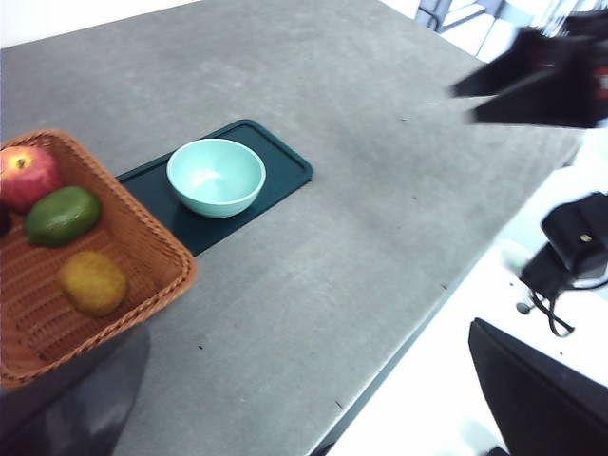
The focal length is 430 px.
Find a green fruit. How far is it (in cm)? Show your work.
Pixel: (68, 211)
Endpoints: (47, 194), (74, 239)
Span in the image = sqrt((74 - 47)^2 + (239 - 194)^2) = 52 px
Physical span ≈ 5.6 cm
Distance from the camera = focal length * physical span / span in the image = 430 * 5.6 / 52 = 46.3 cm
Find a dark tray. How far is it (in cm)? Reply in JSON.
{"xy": [288, 170], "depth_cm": 66.0}
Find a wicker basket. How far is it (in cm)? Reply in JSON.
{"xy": [45, 332], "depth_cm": 43.4}
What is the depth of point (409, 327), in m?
0.53
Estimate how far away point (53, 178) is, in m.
0.49
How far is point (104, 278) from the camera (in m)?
0.43
